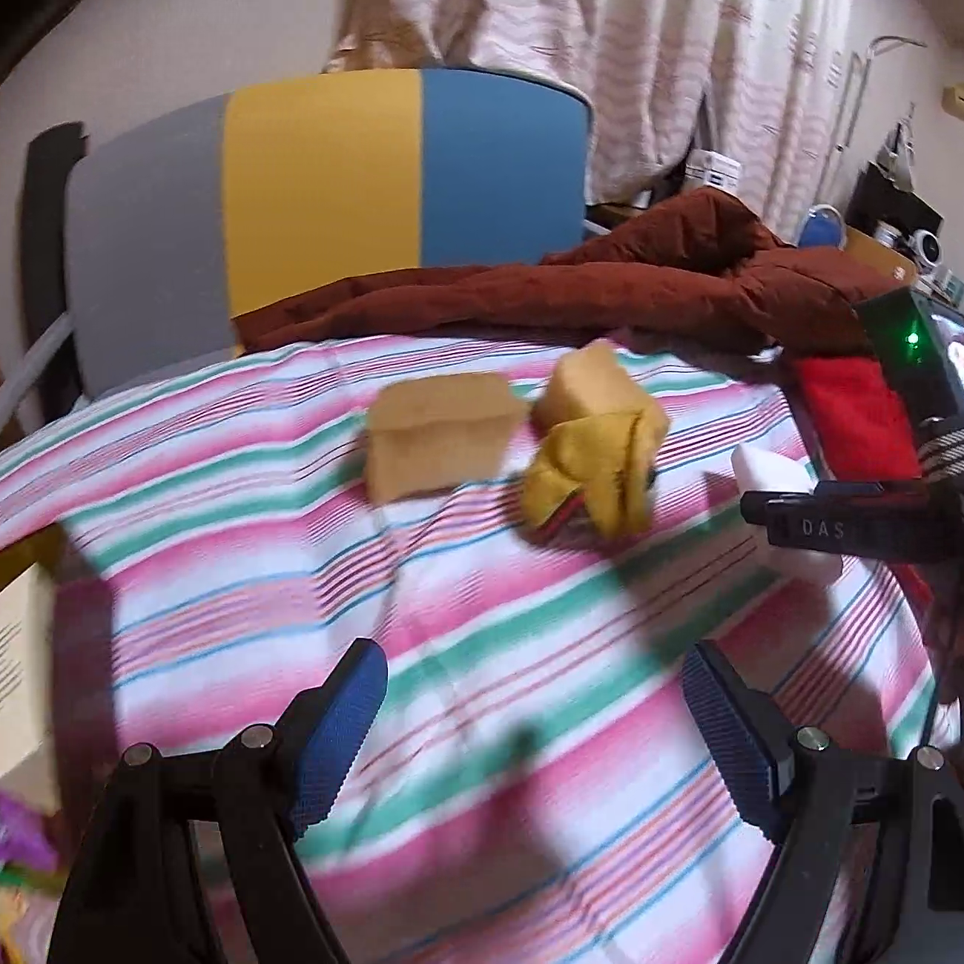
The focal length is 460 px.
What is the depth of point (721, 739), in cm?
8.5
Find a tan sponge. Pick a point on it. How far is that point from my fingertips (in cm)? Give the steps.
Where the fingertips would meet: at (532, 637), depth: about 13.1 cm
Tan sponge: at (442, 430), depth: about 21.5 cm
Forward = object depth - fingertip depth = 21.5 - 13.1 = 8.4 cm
Right of the fingertips: about -4.4 cm
Down from the fingertips: about -7.8 cm
Straight-line distance = sqrt(forward^2 + right^2 + down^2) = sqrt(8.4^2 + (-4.4)^2 + (-7.8)^2) = 12.3 cm
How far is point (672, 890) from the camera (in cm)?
12.2
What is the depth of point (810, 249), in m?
0.359
